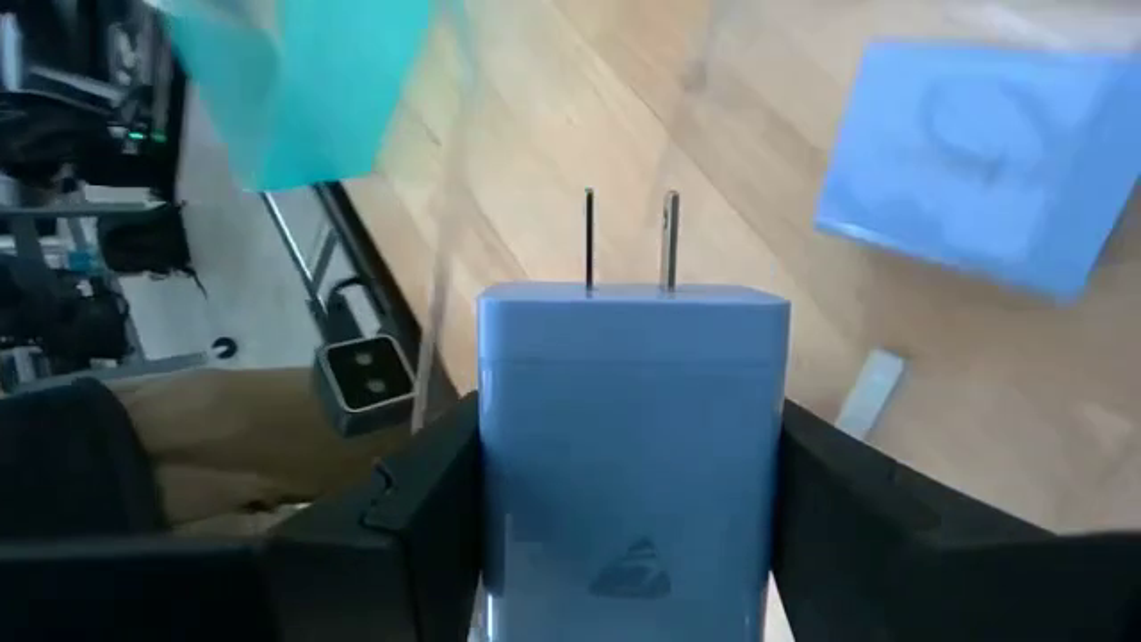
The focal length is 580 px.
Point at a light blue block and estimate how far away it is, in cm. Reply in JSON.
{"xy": [985, 172], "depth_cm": 11.8}
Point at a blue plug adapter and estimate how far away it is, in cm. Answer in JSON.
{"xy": [632, 371], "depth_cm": 7.8}
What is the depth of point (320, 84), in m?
0.279
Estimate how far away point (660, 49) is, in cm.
19.8
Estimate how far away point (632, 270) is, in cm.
22.1
